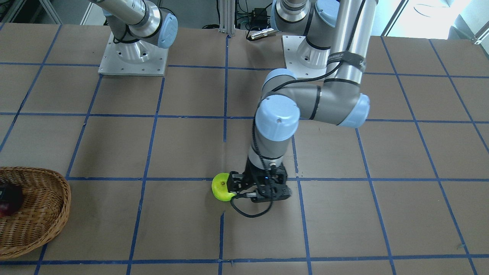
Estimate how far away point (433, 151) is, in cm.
94.0
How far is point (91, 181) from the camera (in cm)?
83.1
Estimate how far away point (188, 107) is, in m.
0.986
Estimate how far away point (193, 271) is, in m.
0.717
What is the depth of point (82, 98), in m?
0.988
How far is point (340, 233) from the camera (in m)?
0.787
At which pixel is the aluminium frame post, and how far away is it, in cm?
(227, 7), 108.8 cm
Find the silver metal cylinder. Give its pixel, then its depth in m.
(263, 33), 1.178 m
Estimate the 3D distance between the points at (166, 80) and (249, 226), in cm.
64.1
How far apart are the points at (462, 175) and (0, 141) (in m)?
1.551
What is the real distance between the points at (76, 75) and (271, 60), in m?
0.778
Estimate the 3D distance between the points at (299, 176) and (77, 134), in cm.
76.3
